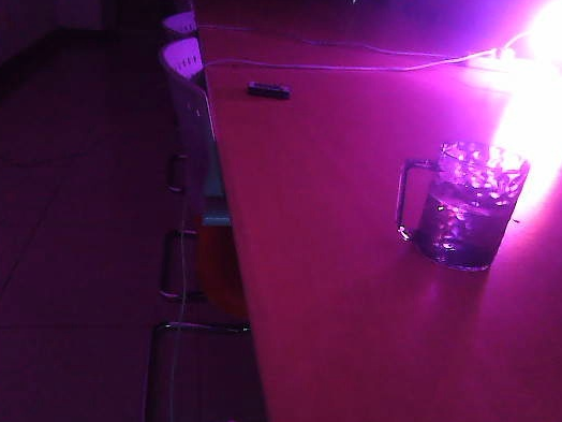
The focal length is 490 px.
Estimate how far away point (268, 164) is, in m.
0.605
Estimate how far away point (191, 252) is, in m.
1.738
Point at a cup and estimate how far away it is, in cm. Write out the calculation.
Position in the image: (477, 183)
Opposite edges: (430, 258), (476, 143)
Size in pixels = √((476 − 430)² + (258 − 143)²) = 124 px
Real size ≈ 10.9 cm
Distance from the camera = focal length × real size ÷ size in pixels = 490 × 10.9 ÷ 124 = 43.1 cm
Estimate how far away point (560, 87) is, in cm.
134.4
